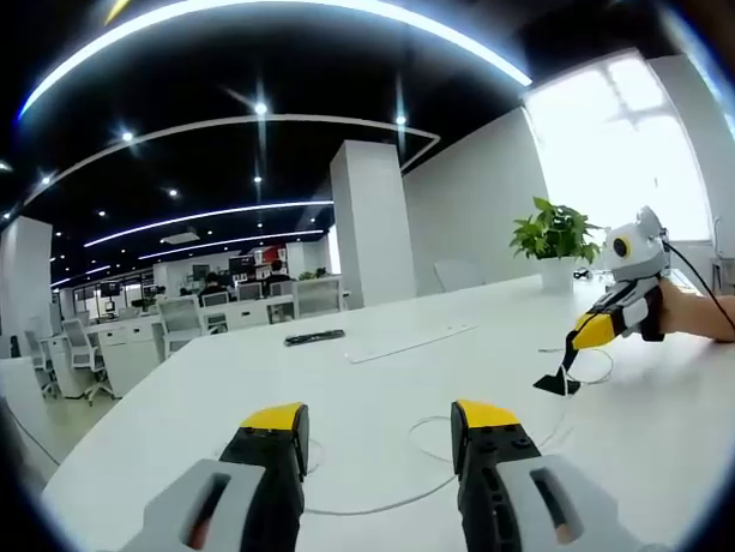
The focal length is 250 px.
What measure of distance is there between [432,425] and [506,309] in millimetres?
515

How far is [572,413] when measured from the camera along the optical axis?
0.140 m

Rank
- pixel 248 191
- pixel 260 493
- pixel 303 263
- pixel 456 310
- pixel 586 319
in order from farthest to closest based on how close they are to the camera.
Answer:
pixel 303 263, pixel 248 191, pixel 456 310, pixel 586 319, pixel 260 493

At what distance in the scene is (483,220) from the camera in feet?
8.875

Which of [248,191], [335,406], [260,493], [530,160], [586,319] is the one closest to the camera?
[260,493]

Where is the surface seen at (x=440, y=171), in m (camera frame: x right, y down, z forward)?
(1.000, -1.463, 3.228)

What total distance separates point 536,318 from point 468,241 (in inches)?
107.32

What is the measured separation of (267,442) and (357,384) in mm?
256

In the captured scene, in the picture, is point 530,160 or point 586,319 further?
point 530,160

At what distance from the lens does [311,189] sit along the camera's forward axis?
4.360 meters

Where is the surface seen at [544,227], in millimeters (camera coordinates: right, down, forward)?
(648, -187, 761)

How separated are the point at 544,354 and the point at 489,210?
2.737 metres

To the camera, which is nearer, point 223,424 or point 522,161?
point 223,424

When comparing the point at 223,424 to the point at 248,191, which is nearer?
the point at 223,424

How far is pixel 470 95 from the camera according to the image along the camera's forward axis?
6.940 ft

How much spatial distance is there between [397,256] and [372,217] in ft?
1.815

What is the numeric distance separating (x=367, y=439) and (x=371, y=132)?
134.69 inches

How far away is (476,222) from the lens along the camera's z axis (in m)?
2.818

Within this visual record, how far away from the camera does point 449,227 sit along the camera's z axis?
3256 millimetres

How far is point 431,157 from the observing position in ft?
11.016

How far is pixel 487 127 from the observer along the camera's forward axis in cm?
238.8

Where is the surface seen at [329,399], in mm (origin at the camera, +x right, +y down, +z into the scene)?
(-46, 145, 276)

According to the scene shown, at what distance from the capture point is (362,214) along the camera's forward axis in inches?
115.40
